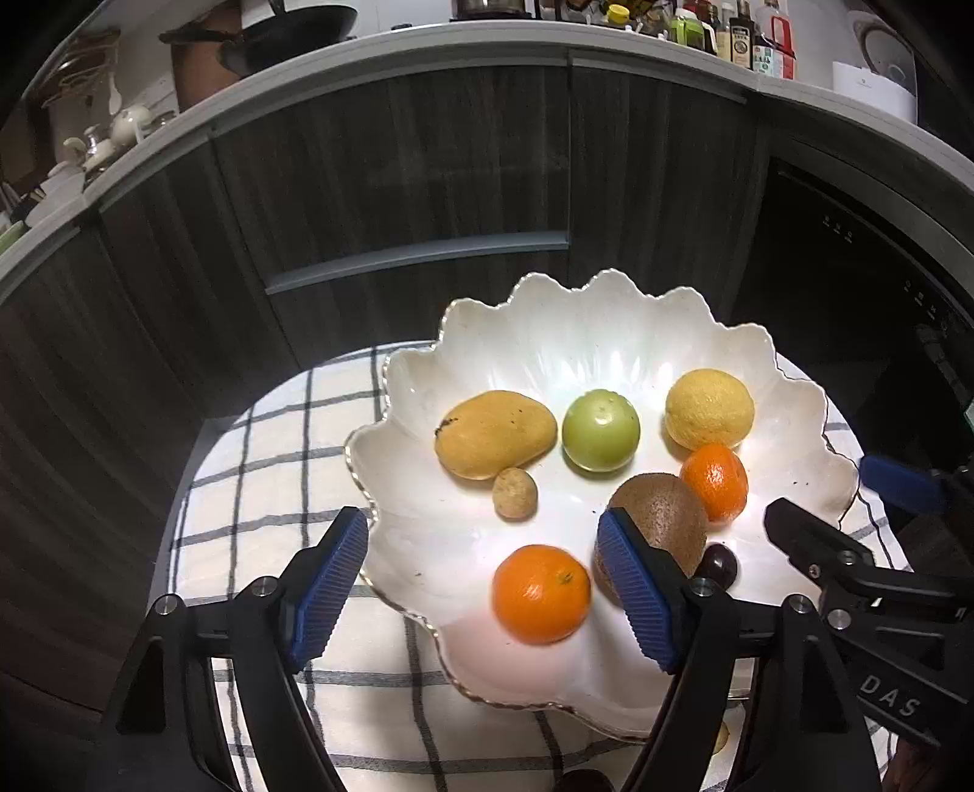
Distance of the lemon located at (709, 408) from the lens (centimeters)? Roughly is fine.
roughly 19 cm
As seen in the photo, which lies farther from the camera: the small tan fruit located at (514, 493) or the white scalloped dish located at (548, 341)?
the white scalloped dish
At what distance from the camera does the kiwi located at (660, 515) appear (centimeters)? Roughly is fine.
roughly 15 cm
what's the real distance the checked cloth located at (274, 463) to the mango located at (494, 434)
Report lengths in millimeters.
roughly 179 mm
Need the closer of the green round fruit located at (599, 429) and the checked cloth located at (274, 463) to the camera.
the green round fruit
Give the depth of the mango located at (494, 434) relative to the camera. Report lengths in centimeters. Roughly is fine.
roughly 21 cm
